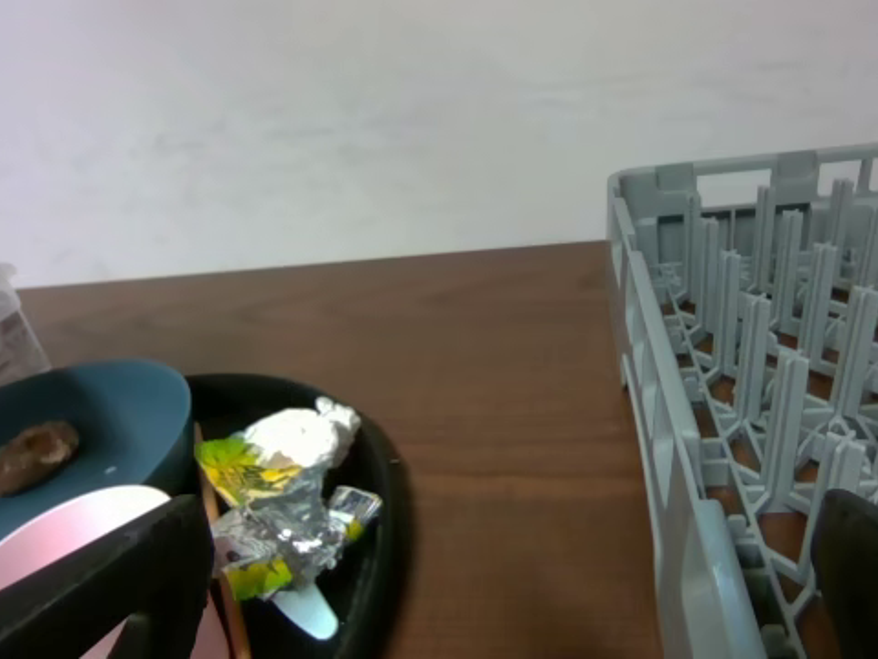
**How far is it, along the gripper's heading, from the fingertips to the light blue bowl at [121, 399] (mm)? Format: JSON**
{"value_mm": 272}

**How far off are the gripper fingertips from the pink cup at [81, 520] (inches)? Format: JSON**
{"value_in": 8}

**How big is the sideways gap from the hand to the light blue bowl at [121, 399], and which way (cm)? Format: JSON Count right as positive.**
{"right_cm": -27}

